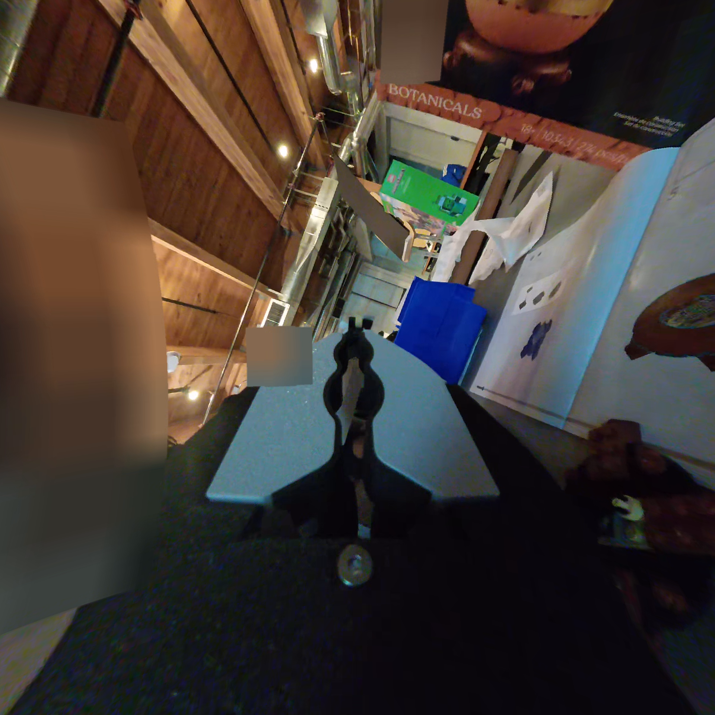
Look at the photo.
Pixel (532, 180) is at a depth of 48 centimetres.
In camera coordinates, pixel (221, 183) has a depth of 368 centimetres.
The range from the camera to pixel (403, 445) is 7 centimetres.
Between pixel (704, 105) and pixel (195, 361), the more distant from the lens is pixel (195, 361).
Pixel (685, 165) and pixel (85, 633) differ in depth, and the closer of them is pixel (85, 633).
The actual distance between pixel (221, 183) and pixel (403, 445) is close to 452 centimetres.
